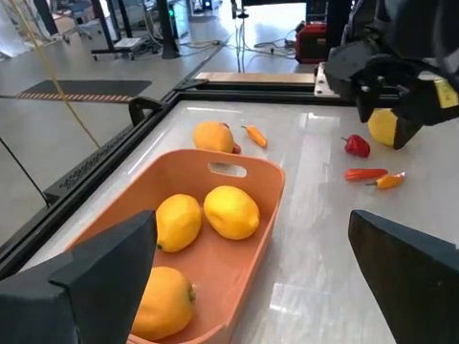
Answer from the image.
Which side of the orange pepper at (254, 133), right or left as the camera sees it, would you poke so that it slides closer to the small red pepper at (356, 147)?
Left

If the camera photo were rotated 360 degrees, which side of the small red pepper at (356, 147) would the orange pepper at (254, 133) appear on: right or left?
Left

